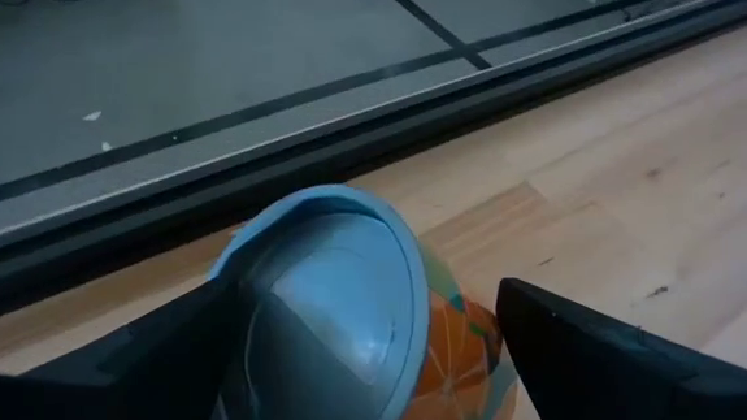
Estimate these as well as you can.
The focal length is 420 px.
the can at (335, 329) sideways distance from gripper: left: 11 millimetres
